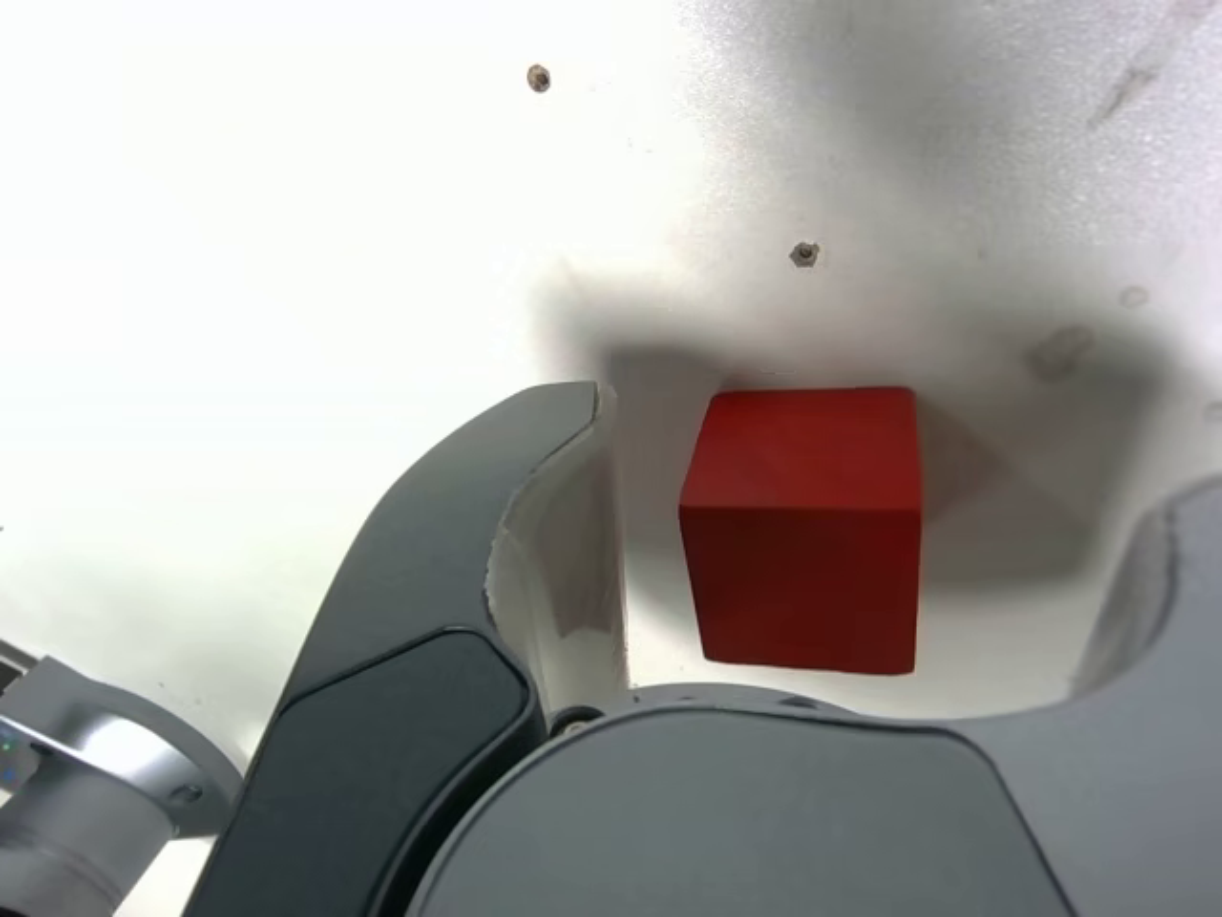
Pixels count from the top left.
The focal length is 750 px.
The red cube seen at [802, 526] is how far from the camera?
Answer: Approx. 11.9 cm.
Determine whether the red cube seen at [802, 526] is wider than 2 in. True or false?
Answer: False.
